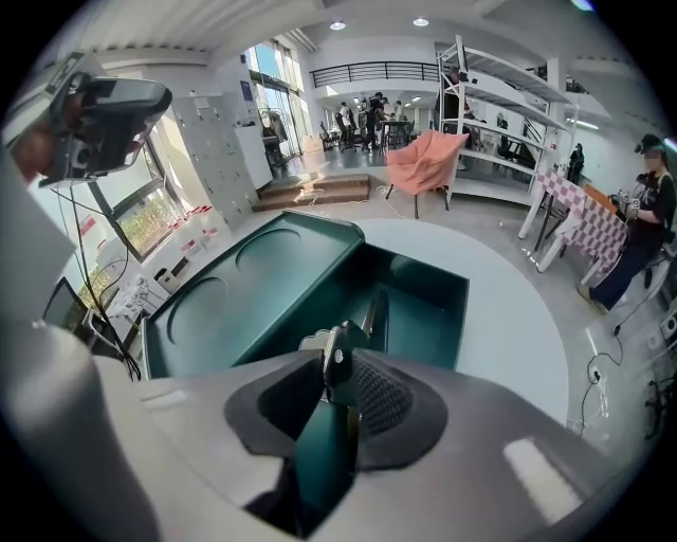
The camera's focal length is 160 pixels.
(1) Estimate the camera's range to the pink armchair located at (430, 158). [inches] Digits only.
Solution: 43.3
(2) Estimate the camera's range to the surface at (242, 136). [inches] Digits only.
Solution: 65.2
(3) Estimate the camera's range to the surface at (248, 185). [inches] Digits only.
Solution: 80.4
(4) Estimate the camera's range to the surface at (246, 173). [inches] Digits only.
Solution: 77.2
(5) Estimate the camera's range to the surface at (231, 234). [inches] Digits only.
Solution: 71.3
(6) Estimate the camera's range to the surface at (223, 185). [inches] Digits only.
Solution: 65.1
